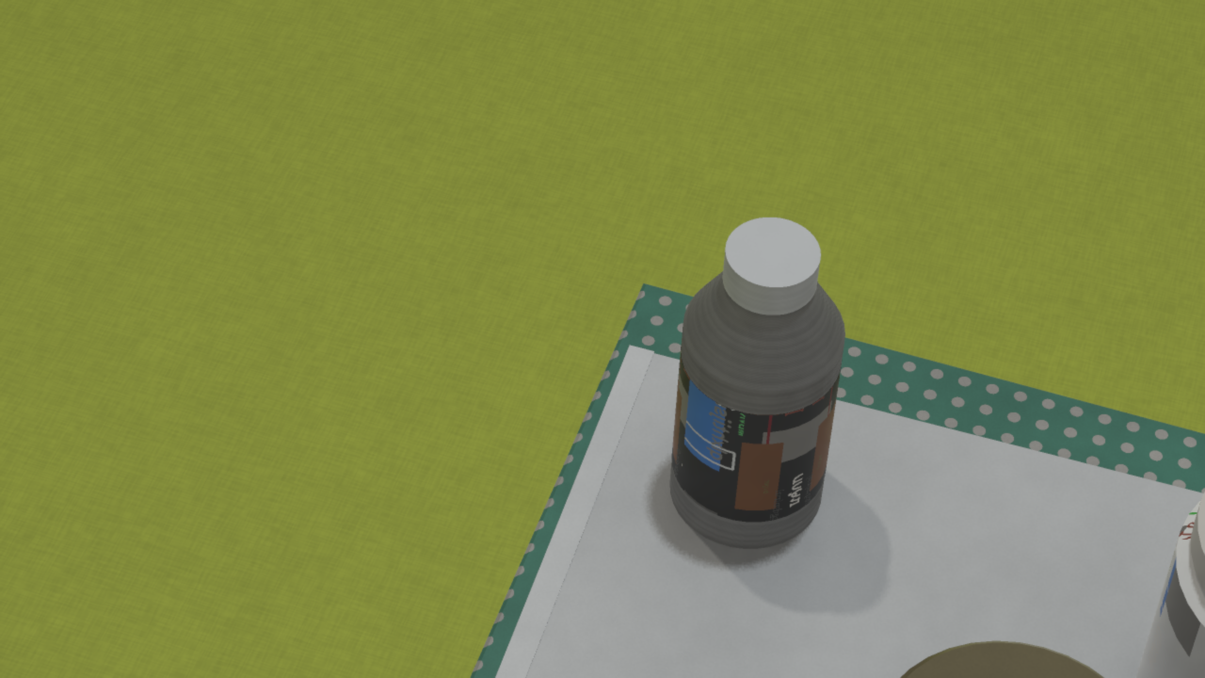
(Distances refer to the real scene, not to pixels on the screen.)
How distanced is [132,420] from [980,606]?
4.438ft

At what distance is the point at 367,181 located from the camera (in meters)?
2.40

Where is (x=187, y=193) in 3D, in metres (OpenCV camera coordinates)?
(-0.343, -0.120, 2.386)

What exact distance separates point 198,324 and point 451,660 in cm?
38.2

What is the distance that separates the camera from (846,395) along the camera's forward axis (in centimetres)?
138.1

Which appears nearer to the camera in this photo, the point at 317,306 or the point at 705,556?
the point at 705,556

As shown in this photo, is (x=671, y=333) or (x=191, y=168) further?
(x=191, y=168)

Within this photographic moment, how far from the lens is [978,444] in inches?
39.78

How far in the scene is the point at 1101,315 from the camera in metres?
2.33

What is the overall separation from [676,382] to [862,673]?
0.448 feet

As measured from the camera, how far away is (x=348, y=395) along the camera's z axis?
7.380 feet

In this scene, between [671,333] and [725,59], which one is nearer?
[671,333]

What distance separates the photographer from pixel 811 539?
0.98m

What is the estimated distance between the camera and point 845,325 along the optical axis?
7.595 ft

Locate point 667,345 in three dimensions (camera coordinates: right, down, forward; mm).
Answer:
(32, 3, 1398)

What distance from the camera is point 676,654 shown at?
947 mm

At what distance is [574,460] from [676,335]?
93 mm

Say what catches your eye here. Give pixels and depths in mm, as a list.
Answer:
- bottle (757, 391): 915 mm
